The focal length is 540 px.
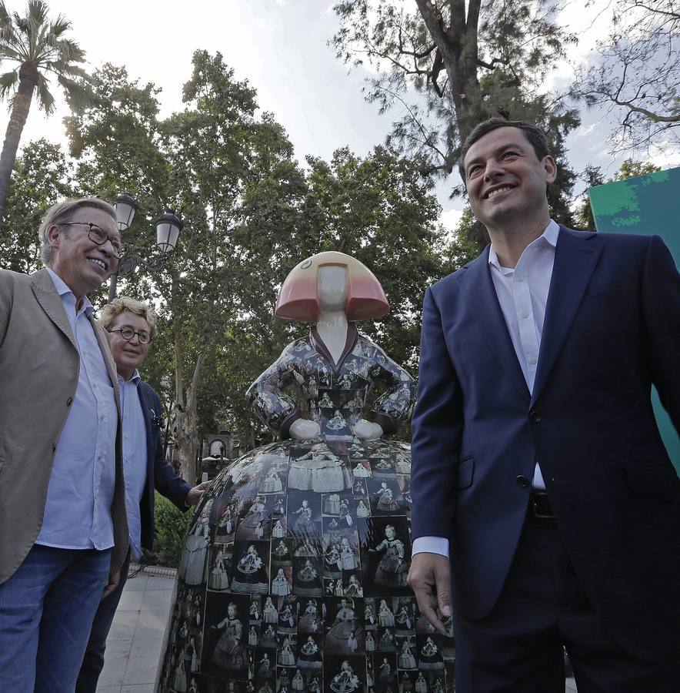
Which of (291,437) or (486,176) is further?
(291,437)

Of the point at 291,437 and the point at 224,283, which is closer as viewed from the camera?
the point at 291,437

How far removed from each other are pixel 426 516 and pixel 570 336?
0.54 metres

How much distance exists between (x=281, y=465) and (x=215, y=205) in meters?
13.7

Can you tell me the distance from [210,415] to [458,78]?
73.9ft

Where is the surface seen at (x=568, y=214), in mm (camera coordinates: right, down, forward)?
(3835, -2218, 9008)

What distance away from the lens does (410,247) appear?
1451 centimetres

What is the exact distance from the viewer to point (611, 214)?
207 centimetres

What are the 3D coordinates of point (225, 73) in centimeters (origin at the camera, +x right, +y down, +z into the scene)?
(-327, -775, 1523)

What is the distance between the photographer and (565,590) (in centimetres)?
110

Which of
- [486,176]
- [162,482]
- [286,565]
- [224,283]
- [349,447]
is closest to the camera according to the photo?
[486,176]

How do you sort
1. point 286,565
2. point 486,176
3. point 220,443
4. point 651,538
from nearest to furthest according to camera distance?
point 651,538 < point 486,176 < point 286,565 < point 220,443

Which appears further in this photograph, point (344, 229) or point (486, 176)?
point (344, 229)

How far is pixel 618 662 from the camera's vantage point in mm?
1044

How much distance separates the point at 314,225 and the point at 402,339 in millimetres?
3769

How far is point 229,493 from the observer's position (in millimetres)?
2010

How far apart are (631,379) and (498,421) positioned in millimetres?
296

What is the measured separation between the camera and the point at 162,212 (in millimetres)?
14062

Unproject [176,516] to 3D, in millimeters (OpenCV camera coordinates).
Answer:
(-2479, 2572, 8125)

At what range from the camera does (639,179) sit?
2.04 m

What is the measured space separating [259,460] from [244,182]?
13.9 m

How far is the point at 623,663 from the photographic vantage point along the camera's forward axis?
1.04 metres

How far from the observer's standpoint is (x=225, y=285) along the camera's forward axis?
13.7m
